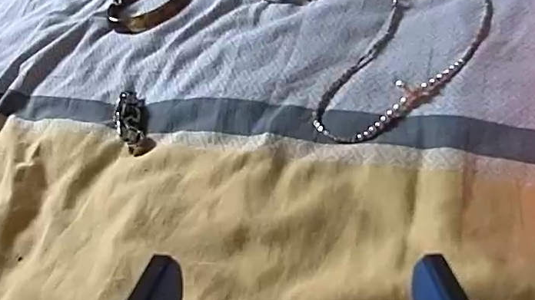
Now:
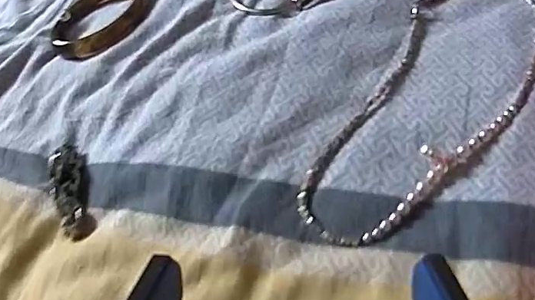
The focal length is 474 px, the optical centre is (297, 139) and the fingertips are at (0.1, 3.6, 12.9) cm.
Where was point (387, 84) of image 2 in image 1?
[374, 48]
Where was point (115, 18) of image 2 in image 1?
[163, 3]
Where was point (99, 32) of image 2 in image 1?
[150, 13]
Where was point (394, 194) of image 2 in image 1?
[378, 112]
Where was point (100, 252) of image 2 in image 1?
[161, 159]
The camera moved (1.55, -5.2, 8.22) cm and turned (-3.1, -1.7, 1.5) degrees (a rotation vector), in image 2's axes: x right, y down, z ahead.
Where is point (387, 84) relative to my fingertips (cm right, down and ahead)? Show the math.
In image 1: (374, 48)
Lens distortion: small
Without the rotation = (374, 48) rotated by (3.1, 1.7, -1.5) degrees = (387, 18)
Disparity in y = 18 - 84 = -66 px
Pixels from centre = 18 - 139 = -121 px
Depth = (focal length × move down - pixels from centre × move ahead) / disparity = (474 × (-5.2) - (-121) × 8.22) / (-66) = (-2464.8 - (-994.62)) / (-66) = -1470.18 / (-66) = 22.3 cm
Right of the camera = (x - centre x) × depth / focal length = (387 - 297) × 22.3 / 474 = 4.2 cm
Down from the camera = (y - centre y) × depth / focal length = (84 - 139) × 22.3 / 474 = -2.6 cm
Offset = (right, down, depth) - fingertips = (4.2, -2.6, 22.3) - (0.1, 3.6, 12.9) = (4.1, -6.2, 9.4) cm
If I closed now, would that point be between the fingertips? no
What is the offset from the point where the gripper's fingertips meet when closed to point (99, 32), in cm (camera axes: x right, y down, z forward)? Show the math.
In image 1: (150, 13)
Lens distortion: too large to triangulate
Depth ≈ 28.2 cm
Right of the camera ≈ -12.8 cm
Down from the camera ≈ -6.9 cm
Offset = (right, down, depth) - fingertips = (-12.8, -6.9, 28.2) - (0.1, 3.6, 12.9) = (-12.9, -10.5, 15.3) cm
If I closed now, would that point be between the fingertips? no
